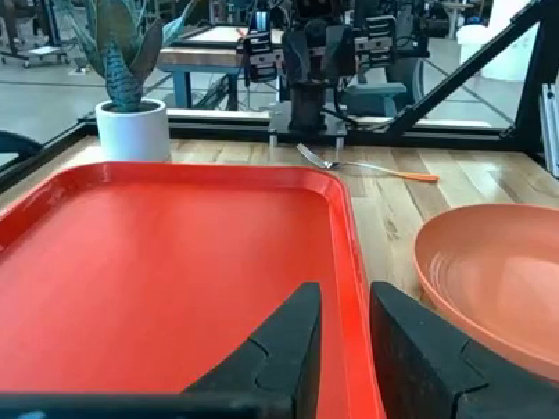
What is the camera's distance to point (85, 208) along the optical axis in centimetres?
52.4

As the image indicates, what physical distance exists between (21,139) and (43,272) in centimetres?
30.9

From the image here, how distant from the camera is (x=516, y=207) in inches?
18.36

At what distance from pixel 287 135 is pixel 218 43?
4.290 feet

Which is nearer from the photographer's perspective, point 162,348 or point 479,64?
point 162,348

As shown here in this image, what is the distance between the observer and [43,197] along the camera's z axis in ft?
1.722

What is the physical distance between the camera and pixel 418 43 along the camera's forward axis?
5.672 ft

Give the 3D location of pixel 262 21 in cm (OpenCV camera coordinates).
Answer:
(-1.9, -23.3, 56.8)

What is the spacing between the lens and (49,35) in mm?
4988

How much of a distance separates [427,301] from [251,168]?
298 millimetres

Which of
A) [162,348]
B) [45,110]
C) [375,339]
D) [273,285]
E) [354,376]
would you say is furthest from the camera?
[45,110]

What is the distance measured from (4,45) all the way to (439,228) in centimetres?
585.4

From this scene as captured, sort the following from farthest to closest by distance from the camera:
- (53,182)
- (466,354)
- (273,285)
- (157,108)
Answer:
(157,108)
(53,182)
(273,285)
(466,354)

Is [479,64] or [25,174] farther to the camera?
[479,64]

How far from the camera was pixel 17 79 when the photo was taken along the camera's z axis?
448.9 cm

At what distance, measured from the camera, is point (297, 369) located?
0.063 metres

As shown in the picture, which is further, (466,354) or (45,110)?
(45,110)

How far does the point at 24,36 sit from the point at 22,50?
0.185 metres

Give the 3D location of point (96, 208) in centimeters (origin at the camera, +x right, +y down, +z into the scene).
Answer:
(-20.6, 0.0, 52.4)

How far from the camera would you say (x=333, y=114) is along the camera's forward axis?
756mm

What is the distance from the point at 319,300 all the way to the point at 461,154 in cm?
69.0

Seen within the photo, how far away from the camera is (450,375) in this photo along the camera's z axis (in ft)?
0.201

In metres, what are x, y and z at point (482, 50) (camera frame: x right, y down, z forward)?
(0.314, -0.246, 0.680)
